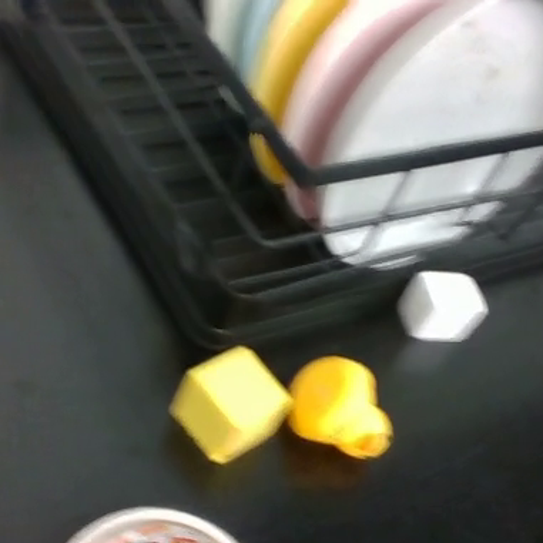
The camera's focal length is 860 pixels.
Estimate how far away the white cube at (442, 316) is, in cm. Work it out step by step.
True size ≈ 4.2 cm
Opposite edges: (441, 340), (445, 273)
Size in the image = √((445 - 441)² + (340 - 273)²) = 67 px
Distance = focal length × true size / size in the image = 860 × 4.2 / 67 = 53.9 cm
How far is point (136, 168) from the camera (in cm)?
50.6
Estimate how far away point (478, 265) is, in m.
0.58
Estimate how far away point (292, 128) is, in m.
0.45
